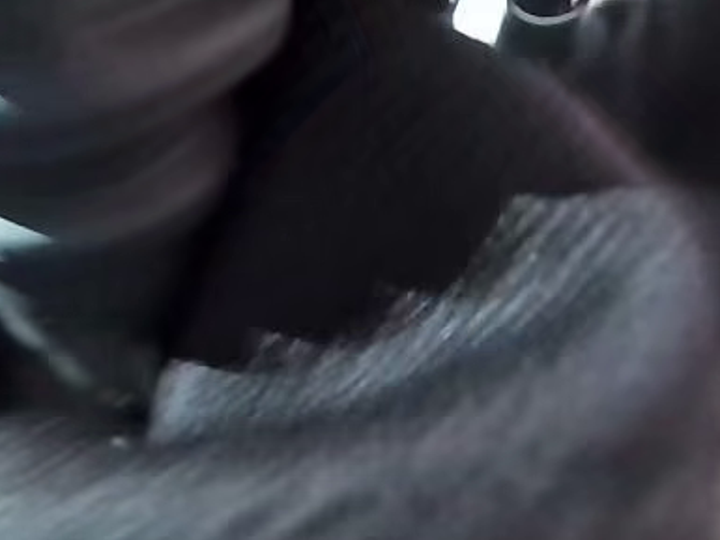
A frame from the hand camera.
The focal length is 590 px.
What depth would a depth sensor at the camera report for pixel (569, 484)?
=> 66 mm, roughly.
Checking: how far is pixel (685, 507) from my camera right now?
=> Roughly 69 mm.
For pixel (631, 296) and pixel (0, 527), whose distance to the camera is larger?
=> It's pixel (631, 296).
Pixel (518, 496) from pixel (685, 507), distance?
=> 21 mm
is pixel (260, 460) closer than 100 mm to the camera
=> Yes
depth of pixel (518, 496)
=> 64 mm from the camera.
